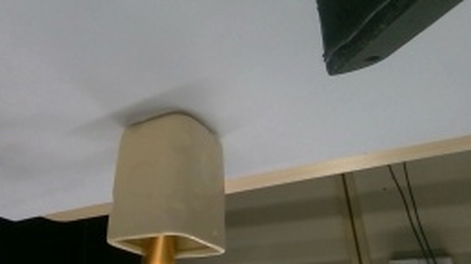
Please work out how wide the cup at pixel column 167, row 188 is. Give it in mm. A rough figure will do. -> about 96 millimeters
